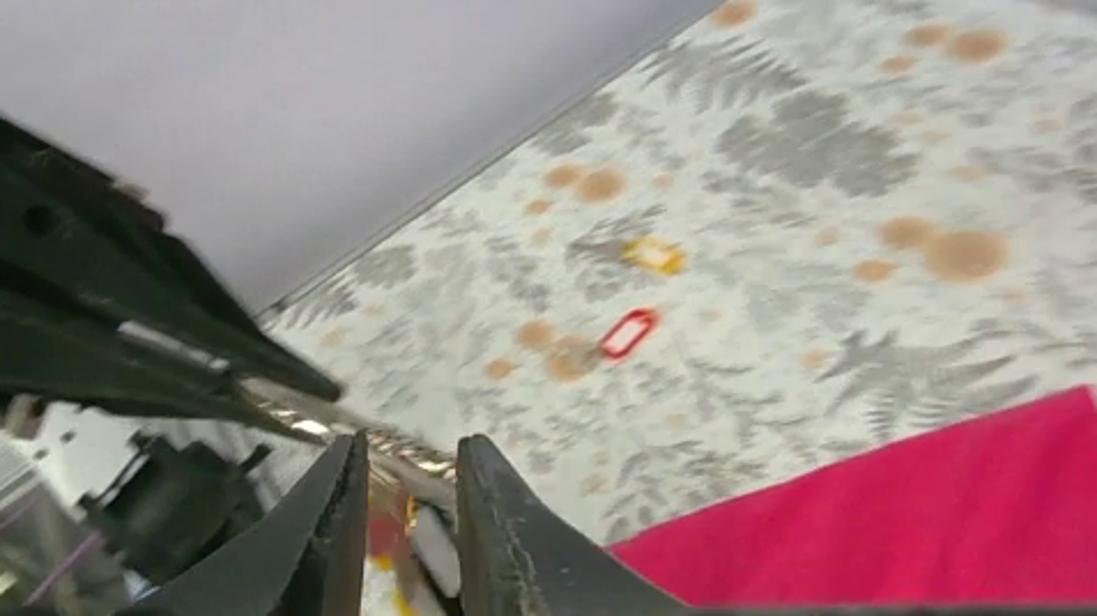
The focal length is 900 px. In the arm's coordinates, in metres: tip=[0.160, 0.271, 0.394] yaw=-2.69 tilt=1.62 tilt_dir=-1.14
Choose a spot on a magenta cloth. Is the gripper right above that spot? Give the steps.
Magenta cloth: at (1015, 504)
Going straight down, the gripper lands: below the picture
Error right in the picture: about 0.172 m
Error up in the picture: about 0.163 m
Picture right, in the arm's axes = (cos(yaw), sin(yaw)) = (cos(-2.69), sin(-2.69)) = (-0.900, -0.436)
Picture up, in the arm's axes = (-sin(yaw), cos(yaw)) = (0.436, -0.900)
Move = error right * picture right + error up * picture up = 0.172 * (-0.900, -0.436) + 0.163 * (0.436, -0.900) = (-0.084, -0.222) m
Goal = tip + move = (0.160, 0.271) + (-0.084, -0.222) = (0.076, 0.049) m
Length of the move = sqrt((-0.084)^2 + (-0.222)^2) = 0.237 m
Lined up (within 0.02 m)? 0.237 >= 0.02, so no
